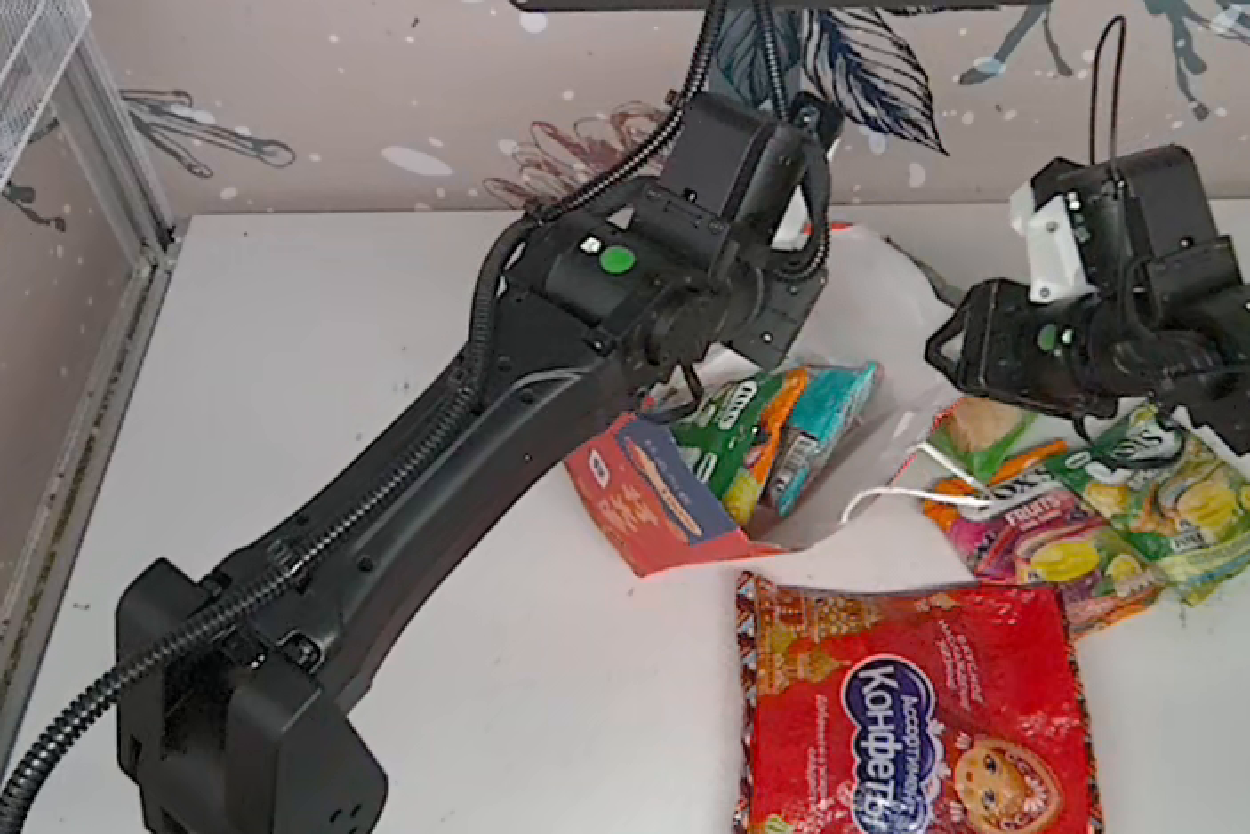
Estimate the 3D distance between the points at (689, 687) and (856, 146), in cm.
54.4
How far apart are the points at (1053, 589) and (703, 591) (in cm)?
25.6
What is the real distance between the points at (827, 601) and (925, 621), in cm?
7.1
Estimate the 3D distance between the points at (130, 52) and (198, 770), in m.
0.809
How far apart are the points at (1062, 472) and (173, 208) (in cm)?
87.2
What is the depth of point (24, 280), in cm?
108.0
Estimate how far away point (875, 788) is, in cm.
82.9
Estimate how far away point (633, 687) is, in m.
0.941
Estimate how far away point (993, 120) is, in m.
1.197
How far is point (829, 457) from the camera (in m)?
0.938
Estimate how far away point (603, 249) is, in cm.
57.6
